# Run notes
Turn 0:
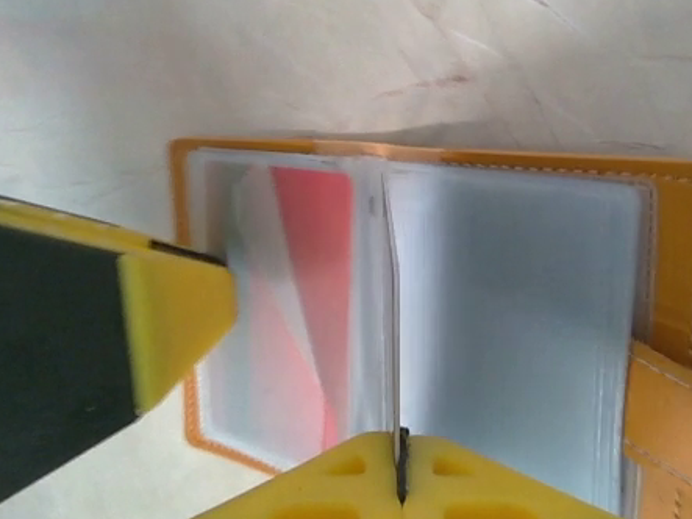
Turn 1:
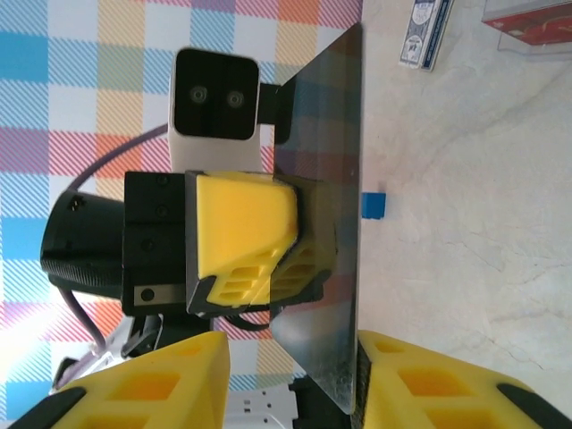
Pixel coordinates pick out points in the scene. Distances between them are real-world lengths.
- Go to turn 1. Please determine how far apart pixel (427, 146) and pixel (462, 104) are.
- ~2.9 inches
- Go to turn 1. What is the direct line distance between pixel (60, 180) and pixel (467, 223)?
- Somewhere around 28.2 inches.
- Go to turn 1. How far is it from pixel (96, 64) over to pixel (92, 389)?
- Around 30.3 inches, point to point.
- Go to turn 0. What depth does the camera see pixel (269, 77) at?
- 6.7 inches, roughly.
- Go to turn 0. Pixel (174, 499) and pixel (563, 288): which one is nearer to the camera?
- Pixel (563, 288) is closest.
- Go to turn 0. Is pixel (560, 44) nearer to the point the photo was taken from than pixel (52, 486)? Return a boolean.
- True
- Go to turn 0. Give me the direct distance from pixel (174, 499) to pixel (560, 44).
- Close to 8.5 inches.
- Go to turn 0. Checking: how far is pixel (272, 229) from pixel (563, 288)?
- Around 3.3 inches, point to point.
